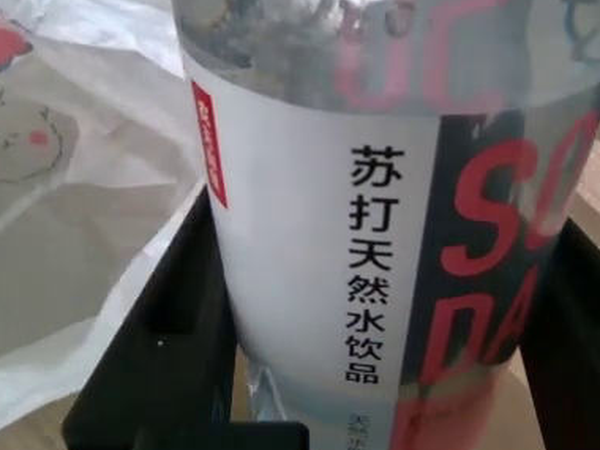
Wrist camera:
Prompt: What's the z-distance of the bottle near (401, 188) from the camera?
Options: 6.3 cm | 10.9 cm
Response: 6.3 cm

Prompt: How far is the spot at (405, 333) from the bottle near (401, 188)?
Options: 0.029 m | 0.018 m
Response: 0.029 m

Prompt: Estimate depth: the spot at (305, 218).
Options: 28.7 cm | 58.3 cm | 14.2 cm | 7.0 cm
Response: 7.0 cm

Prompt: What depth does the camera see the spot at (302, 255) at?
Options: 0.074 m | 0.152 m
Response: 0.074 m

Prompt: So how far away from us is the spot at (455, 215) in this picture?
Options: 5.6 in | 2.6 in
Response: 2.6 in

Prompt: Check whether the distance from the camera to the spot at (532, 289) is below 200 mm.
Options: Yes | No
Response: Yes

